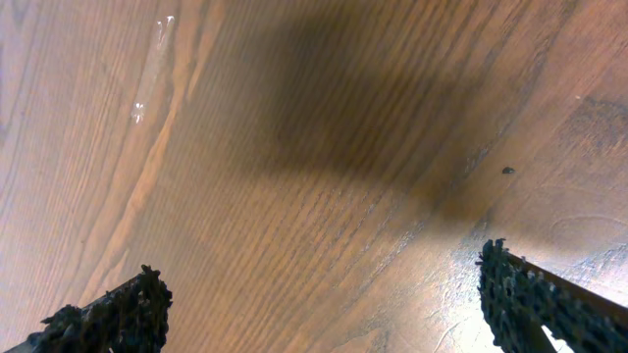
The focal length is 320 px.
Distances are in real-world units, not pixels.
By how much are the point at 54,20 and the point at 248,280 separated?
305 mm

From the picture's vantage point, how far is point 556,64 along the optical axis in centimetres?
12.0

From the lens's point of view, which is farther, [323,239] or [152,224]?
[152,224]

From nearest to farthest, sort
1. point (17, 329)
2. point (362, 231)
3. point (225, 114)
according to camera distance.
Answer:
point (362, 231) → point (225, 114) → point (17, 329)

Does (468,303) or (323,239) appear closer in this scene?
(468,303)

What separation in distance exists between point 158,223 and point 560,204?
0.242 metres

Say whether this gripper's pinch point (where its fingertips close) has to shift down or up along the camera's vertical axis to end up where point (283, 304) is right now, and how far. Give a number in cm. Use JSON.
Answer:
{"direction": "down", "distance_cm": 4.2}

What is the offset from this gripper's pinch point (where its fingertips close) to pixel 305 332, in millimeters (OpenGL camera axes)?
(-3, -56, -87)

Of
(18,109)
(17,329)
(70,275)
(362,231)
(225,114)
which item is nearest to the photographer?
(362,231)

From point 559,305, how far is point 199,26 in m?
0.226

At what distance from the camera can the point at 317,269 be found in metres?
0.176

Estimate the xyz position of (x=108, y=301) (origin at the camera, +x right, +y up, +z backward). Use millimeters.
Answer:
(-47, -30, -74)

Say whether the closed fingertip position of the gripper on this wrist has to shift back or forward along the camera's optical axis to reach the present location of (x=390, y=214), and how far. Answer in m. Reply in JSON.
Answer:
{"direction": "forward", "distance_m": 0.059}

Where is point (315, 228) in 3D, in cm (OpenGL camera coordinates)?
(0.2, -2.9, -17.5)

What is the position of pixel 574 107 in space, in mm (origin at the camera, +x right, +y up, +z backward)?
(99, 25, -118)

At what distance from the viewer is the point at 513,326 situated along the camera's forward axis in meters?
0.081

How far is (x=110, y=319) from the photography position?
0.070 metres

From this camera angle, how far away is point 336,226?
0.553ft

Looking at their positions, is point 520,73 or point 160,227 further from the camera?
point 160,227

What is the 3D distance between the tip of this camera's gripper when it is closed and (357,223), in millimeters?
73

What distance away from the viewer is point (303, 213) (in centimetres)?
17.7

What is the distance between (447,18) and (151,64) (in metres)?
0.200

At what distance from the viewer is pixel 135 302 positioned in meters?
0.079

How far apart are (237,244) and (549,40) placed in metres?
0.186

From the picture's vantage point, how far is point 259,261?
7.66 inches

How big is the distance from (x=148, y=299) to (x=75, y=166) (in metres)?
0.272

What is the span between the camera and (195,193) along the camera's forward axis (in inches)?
8.55
